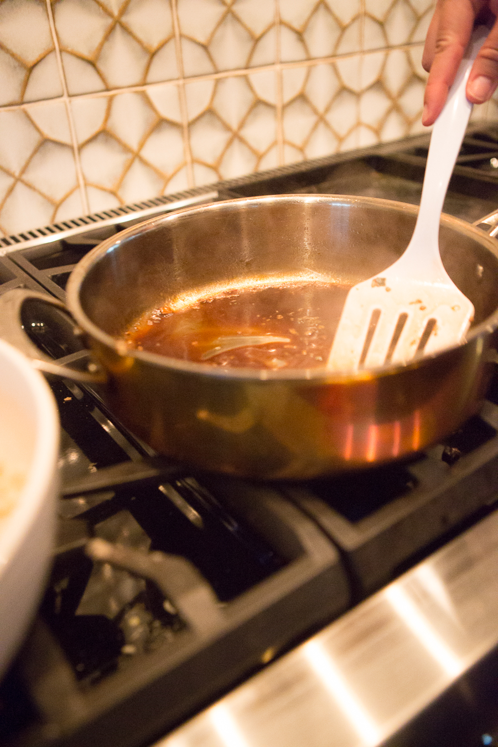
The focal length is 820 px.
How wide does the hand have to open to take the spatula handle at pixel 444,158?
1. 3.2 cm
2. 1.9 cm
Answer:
2
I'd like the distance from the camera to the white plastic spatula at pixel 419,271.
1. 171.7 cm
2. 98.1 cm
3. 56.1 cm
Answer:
3
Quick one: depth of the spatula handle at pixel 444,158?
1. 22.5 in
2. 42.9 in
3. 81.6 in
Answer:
1
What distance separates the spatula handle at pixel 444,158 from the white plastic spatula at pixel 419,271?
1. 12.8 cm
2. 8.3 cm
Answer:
2
